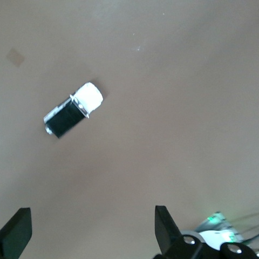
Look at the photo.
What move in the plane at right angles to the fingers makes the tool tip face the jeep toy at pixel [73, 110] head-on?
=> left: 5.7 cm, up: 8.2 cm
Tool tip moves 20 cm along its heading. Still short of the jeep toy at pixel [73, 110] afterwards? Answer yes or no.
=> yes
